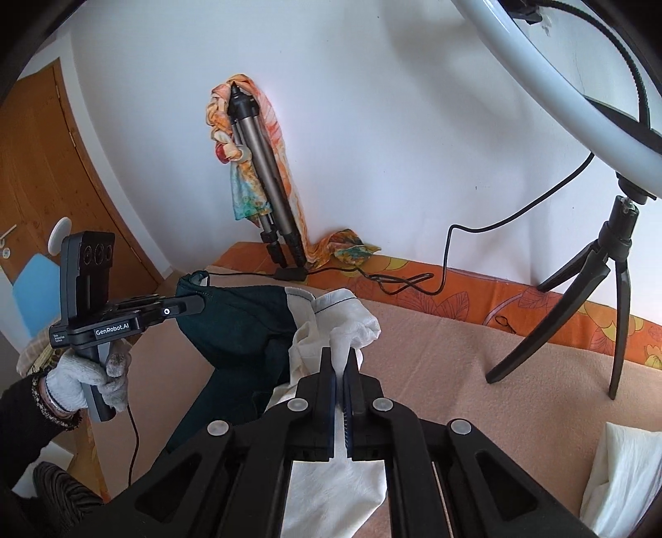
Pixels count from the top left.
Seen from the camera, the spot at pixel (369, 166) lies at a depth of 29.7 centimeters.
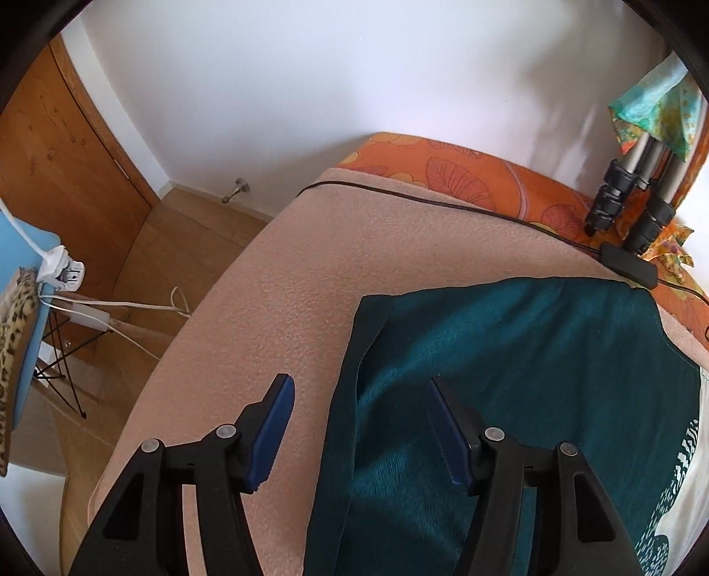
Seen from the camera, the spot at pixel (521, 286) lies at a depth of 15.4 centimeters.
